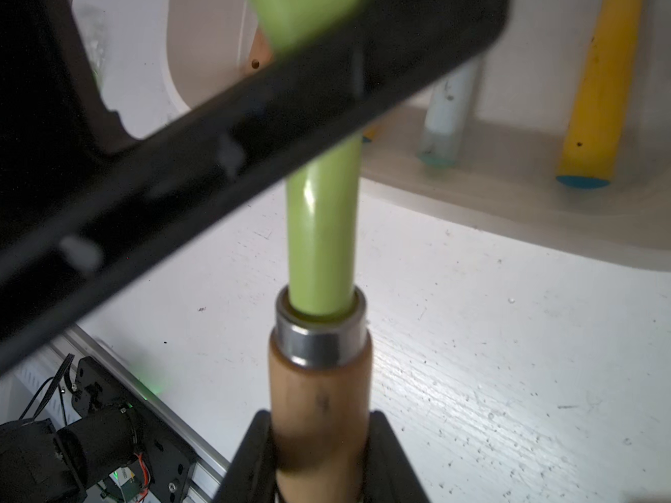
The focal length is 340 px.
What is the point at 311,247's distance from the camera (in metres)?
0.061

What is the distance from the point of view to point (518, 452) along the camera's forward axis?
24.2 cm

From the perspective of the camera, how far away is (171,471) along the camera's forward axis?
1.184 ft

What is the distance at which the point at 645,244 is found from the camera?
0.482 ft

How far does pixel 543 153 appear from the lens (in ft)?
0.710

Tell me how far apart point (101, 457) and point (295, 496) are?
1.225ft

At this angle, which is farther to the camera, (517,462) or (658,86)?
(517,462)

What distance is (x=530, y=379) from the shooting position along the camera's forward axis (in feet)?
0.770

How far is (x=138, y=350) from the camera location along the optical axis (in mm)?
382

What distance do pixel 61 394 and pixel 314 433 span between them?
1.741 feet

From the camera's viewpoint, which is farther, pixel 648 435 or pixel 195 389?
pixel 195 389

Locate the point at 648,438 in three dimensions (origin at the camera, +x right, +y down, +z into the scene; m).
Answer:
(0.179, 0.100, 0.215)

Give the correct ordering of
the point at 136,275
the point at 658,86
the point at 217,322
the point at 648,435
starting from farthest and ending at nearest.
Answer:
the point at 217,322
the point at 648,435
the point at 658,86
the point at 136,275

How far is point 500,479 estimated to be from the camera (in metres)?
0.247

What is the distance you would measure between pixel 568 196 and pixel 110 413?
1.509ft

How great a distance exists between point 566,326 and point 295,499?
0.684ft

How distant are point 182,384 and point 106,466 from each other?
0.104 m

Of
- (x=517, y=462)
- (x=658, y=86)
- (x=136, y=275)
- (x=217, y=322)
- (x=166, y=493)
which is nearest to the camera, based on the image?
(x=136, y=275)

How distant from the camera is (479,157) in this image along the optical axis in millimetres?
230

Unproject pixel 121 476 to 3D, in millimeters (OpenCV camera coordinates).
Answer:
(-241, 234, 382)

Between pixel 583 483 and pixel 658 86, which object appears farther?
pixel 583 483

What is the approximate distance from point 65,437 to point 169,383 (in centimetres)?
10.4

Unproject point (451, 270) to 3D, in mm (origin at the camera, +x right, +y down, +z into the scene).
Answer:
(80, 11, 246)
